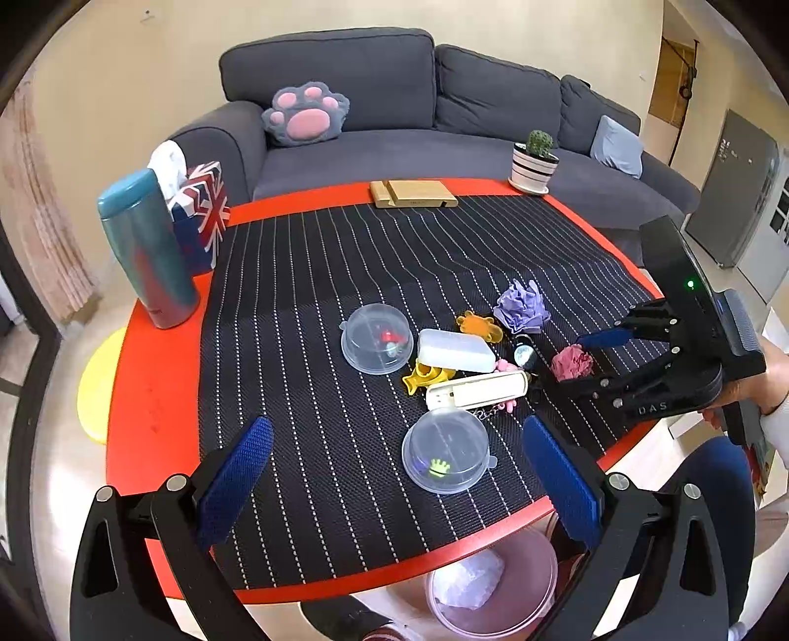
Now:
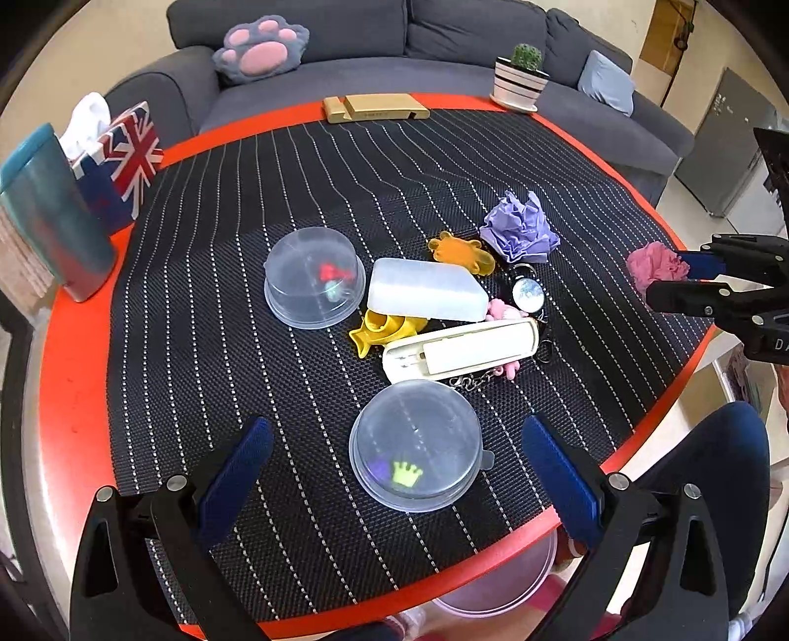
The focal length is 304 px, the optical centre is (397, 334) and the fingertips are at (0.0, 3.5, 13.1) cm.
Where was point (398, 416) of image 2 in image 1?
[435, 432]
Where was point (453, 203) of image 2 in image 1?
[475, 288]
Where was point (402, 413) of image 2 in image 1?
[438, 430]
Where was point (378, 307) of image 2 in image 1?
[425, 361]
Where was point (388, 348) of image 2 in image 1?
[429, 388]
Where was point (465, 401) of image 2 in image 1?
[479, 424]
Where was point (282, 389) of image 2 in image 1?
[355, 413]
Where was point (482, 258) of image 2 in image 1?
[493, 330]
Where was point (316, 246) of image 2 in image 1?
[379, 317]
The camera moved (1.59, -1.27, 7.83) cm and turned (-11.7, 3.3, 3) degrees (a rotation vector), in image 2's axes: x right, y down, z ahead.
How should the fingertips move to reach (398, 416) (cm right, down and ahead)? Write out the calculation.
Same point in image 1: (435, 432)
Lens distortion: small
Without the rotation = (435, 432) rotated by (11.7, -3.3, -3) degrees = (419, 365)
Disparity in y = 365 - 416 = -51 px
Pixels from centre = 365 - 334 = 31 px
Depth = (focal length · move down - pixels from centre · move ahead) / disparity = (304 · (-1.27) - 31 · 7.83) / (-51) = (-386.08 - 242.73) / (-51) = -628.81 / (-51) = 12.3 cm
Right of the camera = (x - centre x) · depth / focal length = (398 - 397) · 12.3 / 304 = 0.0 cm
Down from the camera = (y - centre y) · depth / focal length = (416 - 334) · 12.3 / 304 = 3.3 cm
From the fingertips = (right, down, depth) - fingertips = (0.0, 3.3, 12.3) - (0.0, 3.5, 13.1) = (0.0, -0.2, -0.8) cm
Would the fingertips close on that exact spot? yes
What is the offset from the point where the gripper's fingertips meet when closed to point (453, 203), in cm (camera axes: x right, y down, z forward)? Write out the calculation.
Same point in image 1: (475, 288)
Lens distortion: too large to triangulate
Depth ≈ 21.3 cm
Right of the camera ≈ 4.3 cm
Down from the camera ≈ -9.9 cm
From the fingertips = (right, down, depth) - fingertips = (4.3, -9.9, 21.3) - (0.0, 3.5, 13.1) = (4.3, -13.4, 8.2) cm
Would the fingertips close on that exact spot? no
